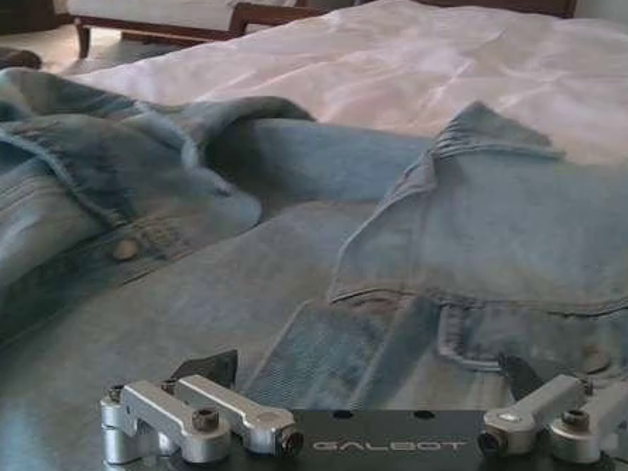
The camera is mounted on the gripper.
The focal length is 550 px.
With the surface at (536,333) as zero, what's the depth of the surface at (220,14)? Don't use digits.

two hundred eighty-five centimetres

Which lies at a shorter distance from the camera: the surface at (445,326) or the surface at (115,43)?

the surface at (445,326)

How far does the surface at (126,85) lie from the point of view of this shot? Don't use digits.

seventy centimetres

How far are the surface at (220,14) and the surface at (402,202) from each other? Don't use digits.

three hundred nine centimetres

How far from the camera would you say the surface at (34,2) is? Don't use digits.

four hundred forty-six centimetres

